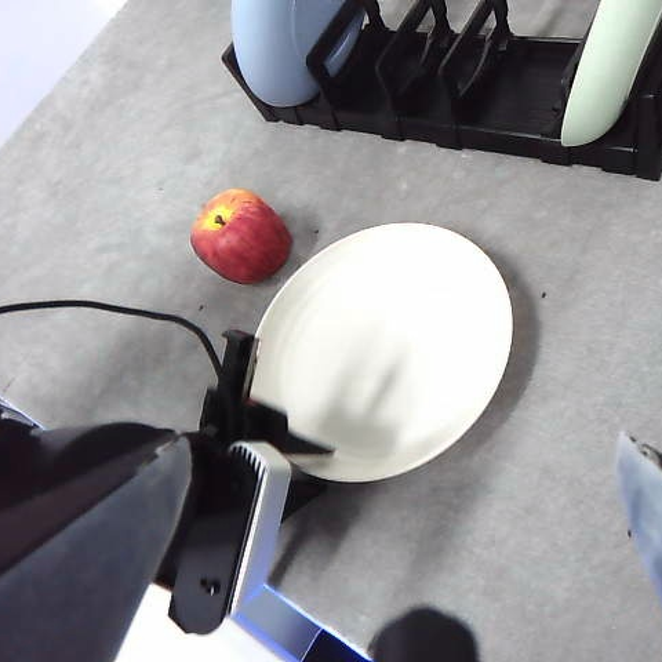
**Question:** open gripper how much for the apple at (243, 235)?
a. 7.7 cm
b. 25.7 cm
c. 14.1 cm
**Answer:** a

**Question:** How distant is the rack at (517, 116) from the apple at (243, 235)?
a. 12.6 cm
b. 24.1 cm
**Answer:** b

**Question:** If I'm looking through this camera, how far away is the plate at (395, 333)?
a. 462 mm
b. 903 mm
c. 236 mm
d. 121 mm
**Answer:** a

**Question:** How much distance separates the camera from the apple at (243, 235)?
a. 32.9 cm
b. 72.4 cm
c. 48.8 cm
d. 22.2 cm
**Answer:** c

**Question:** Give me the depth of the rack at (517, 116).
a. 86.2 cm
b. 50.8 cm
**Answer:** b

